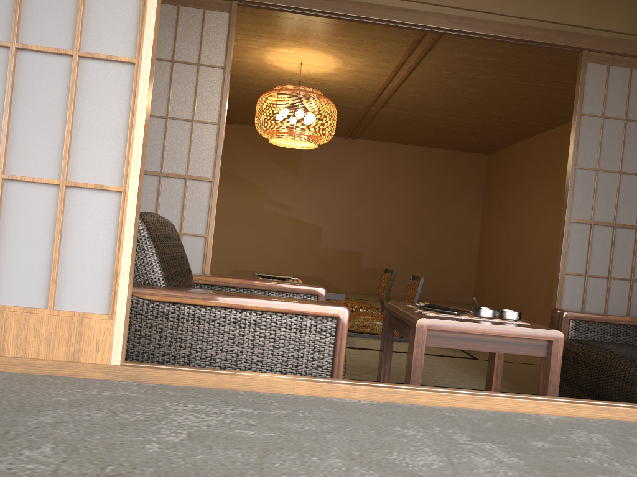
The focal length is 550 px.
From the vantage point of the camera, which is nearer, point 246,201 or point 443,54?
point 443,54

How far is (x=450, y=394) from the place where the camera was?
1276 millimetres

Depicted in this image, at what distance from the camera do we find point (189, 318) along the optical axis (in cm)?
172

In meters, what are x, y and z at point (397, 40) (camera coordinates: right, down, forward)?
(0.66, -1.76, 4.62)

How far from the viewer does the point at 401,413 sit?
3.86ft

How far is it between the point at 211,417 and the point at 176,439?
0.44 feet

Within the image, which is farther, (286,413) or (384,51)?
(384,51)

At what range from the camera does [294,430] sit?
39.6 inches

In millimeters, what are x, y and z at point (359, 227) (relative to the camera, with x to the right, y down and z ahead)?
(660, -365, 8929)

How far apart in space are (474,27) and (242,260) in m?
6.33

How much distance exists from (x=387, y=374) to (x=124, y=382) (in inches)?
55.7

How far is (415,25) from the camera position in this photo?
2.94 metres

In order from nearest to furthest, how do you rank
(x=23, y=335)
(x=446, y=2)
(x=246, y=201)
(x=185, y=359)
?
(x=23, y=335) < (x=185, y=359) < (x=446, y=2) < (x=246, y=201)

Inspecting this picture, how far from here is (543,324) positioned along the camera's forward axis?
6732 mm

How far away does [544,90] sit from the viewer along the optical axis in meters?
5.55

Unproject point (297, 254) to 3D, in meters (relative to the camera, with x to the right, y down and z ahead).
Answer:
(-0.34, 0.08, 8.85)

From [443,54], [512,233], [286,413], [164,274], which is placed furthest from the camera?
[512,233]

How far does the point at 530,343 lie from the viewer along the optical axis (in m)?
1.98

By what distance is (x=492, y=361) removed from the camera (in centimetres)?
244

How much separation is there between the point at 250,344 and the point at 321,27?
3.51 m

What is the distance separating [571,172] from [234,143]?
6450 mm

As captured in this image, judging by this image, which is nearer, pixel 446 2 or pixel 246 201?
pixel 446 2

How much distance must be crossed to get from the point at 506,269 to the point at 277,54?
15.2ft
